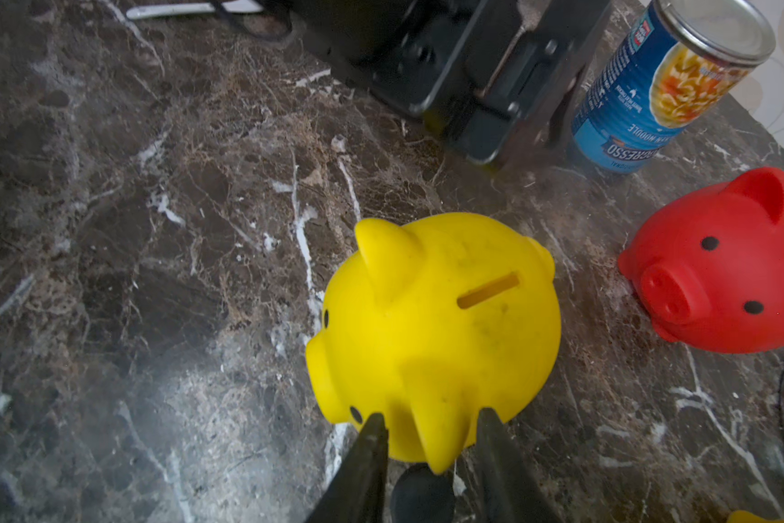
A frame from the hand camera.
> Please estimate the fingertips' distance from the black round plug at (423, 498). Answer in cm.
10.1
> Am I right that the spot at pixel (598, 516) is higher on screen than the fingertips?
no
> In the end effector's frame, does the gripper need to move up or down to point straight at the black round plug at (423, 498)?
down
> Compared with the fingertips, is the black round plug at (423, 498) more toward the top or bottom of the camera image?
bottom
